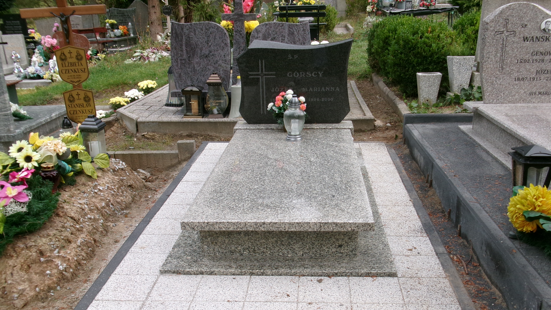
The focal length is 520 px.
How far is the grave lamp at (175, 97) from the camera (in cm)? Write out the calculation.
Opposite edges: (171, 66), (167, 106)
Real span ≈ 37.7 cm
Span in pixels = √((171 − 167)² + (106 − 66)²) = 40 px
Depth = focal length × real span ÷ span in pixels = 520 × 37.7 ÷ 40 = 490.1 cm
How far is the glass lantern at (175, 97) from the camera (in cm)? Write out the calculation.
Opposite edges: (170, 65), (166, 106)
Real span ≈ 38.1 cm
Span in pixels = √((170 − 166)² + (106 − 65)²) = 41 px
Depth = focal length × real span ÷ span in pixels = 520 × 38.1 ÷ 41 = 483.2 cm
